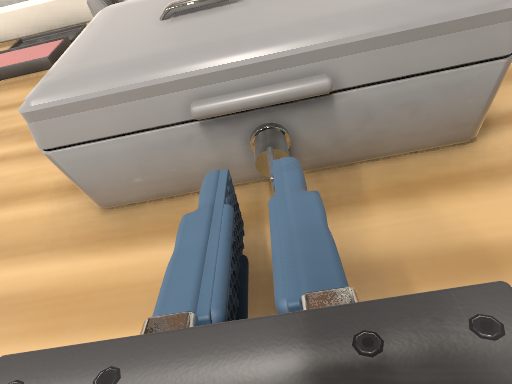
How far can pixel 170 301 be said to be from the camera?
0.290 ft

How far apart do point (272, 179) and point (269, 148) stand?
0.069 ft

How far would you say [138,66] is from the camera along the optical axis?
0.184 metres

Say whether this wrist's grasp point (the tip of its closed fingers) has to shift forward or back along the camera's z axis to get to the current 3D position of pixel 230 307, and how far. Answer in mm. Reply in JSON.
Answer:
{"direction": "back", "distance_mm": 51}

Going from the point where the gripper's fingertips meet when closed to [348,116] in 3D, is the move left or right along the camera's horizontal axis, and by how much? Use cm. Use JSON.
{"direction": "right", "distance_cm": 4.8}

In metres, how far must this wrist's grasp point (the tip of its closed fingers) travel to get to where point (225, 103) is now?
0.052

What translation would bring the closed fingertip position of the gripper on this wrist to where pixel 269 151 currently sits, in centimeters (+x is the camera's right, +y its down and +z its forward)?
(0.6, -2.0, 2.1)

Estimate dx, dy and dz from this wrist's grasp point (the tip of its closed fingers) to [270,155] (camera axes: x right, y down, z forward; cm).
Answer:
(0.6, -1.7, 1.8)

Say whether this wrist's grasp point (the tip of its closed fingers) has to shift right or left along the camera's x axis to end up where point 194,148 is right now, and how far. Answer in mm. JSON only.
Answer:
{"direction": "left", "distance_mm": 34}

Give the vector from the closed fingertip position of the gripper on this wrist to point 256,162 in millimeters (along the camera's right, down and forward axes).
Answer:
(0, -15, 31)

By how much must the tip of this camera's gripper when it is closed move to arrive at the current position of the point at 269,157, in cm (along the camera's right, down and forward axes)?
(0.6, -1.6, 1.7)

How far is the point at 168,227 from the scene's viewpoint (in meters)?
0.216

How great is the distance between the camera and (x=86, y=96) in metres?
0.182

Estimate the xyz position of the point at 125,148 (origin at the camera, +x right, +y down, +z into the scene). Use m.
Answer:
(-0.071, -0.023, 0.201)

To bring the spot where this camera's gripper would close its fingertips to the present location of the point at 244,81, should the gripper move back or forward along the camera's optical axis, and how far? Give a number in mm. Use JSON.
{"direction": "forward", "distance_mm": 25}

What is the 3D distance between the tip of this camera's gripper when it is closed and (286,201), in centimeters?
3.8

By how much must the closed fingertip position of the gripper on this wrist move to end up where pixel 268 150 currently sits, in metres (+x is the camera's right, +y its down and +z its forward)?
(0.005, -0.020, 0.021)

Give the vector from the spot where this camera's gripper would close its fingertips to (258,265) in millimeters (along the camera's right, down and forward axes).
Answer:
(1, 36, 30)
